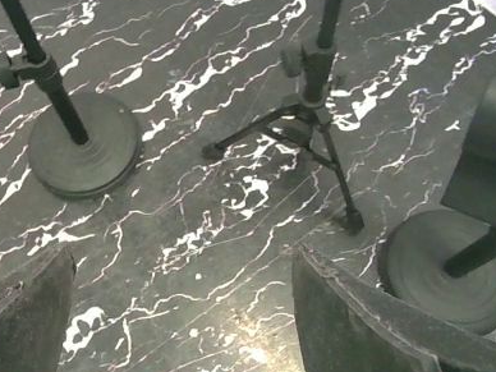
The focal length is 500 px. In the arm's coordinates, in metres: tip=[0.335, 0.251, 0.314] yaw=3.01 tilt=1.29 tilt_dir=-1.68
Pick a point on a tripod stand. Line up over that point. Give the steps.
Tripod stand: pixel (308, 58)
Going straight down, the gripper lands at: (218, 361)
Error right in the image ≈ 0.071 m
Error up in the image ≈ 0.175 m
Image right, in the arm's axes = (cos(yaw), sin(yaw)) = (cos(3.01), sin(3.01)) = (-0.991, 0.131)
Image up, in the arm's axes = (-sin(yaw), cos(yaw)) = (-0.131, -0.991)
Move = error right · image right + error up · image up = 0.071 · (-0.991, 0.131) + 0.175 · (-0.131, -0.991) = (-0.093, -0.164) m
Target = tip + move = (0.335, 0.251) + (-0.093, -0.164) = (0.242, 0.087) m
Distance to move = √((-0.093)² + (-0.164)²) = 0.189 m
Lined up before moving (within 0.02 m)? 0.189 ≥ 0.02, so no
